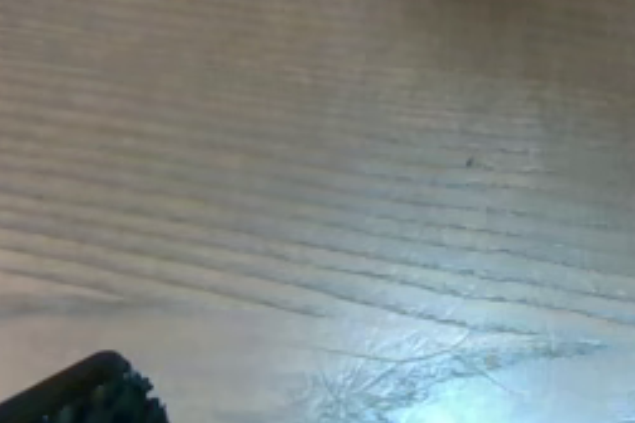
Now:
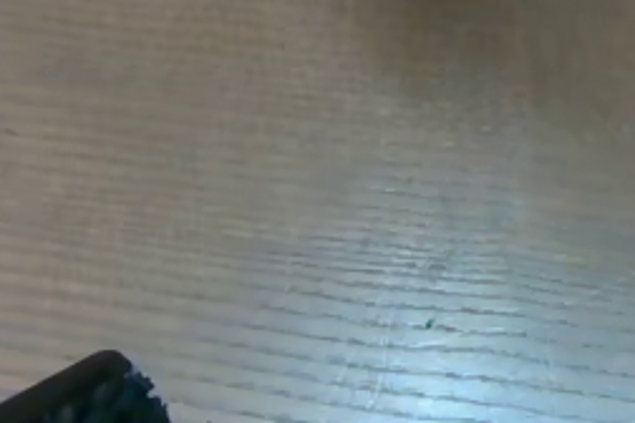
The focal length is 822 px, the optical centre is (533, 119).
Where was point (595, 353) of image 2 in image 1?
[620, 191]
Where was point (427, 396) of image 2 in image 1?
[467, 229]
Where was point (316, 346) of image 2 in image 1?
[367, 182]
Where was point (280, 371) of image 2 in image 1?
[335, 204]
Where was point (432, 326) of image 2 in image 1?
[471, 164]
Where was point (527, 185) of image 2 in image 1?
[560, 36]
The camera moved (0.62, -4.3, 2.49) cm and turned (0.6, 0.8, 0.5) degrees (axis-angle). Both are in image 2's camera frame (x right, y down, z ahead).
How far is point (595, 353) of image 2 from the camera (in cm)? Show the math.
Same point in image 1: (620, 191)
Lens distortion: small
With the camera's turn undone = (620, 191) rotated by (-0.6, -0.8, -0.5) degrees = (609, 199)
Disparity in y = 199 - 353 = -154 px
Pixels from centre = 199 - 119 = 80 px
Depth = (focal length * move down - pixels from centre * move ahead) / disparity = (822 * (-4.3) - 80 * 2.49) / (-154) = (-3534.6 - 199.2) / (-154) = -3733.8 / (-154) = 24.2 cm
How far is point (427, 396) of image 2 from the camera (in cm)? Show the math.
Same point in image 1: (467, 229)
Lens distortion: small
With the camera's turn undone = (467, 229) rotated by (-0.6, -0.8, -0.5) degrees = (456, 239)
Disparity in y = 239 - 396 = -157 px
Pixels from centre = 239 - 119 = 120 px
Depth = (focal length * move down - pixels from centre * move ahead) / disparity = (822 * (-4.3) - 120 * 2.49) / (-157) = (-3534.6 - 298.8) / (-157) = -3833.4 / (-157) = 24.4 cm
